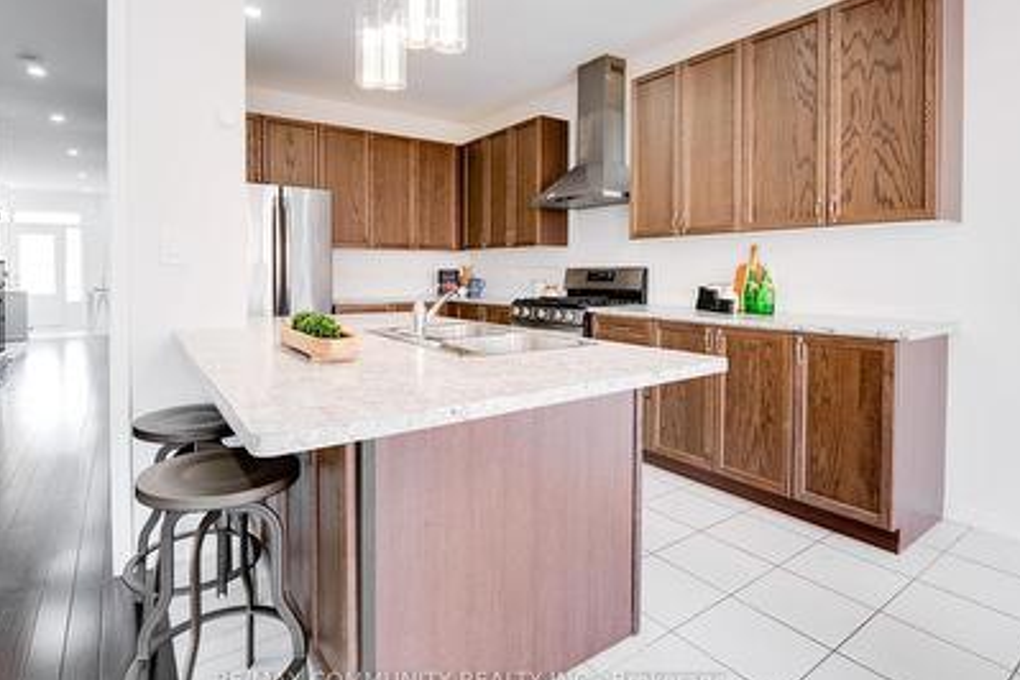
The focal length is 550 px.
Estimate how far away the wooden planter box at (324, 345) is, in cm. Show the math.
Edge pixels: (281, 341), (359, 350)
Physical size ≈ 23.3 cm
Size in the image = √((359 - 281)² + (350 - 341)²) = 79 px
Depth = focal length · physical size / size in the image = 550 · 23.3 / 79 = 162.2 cm
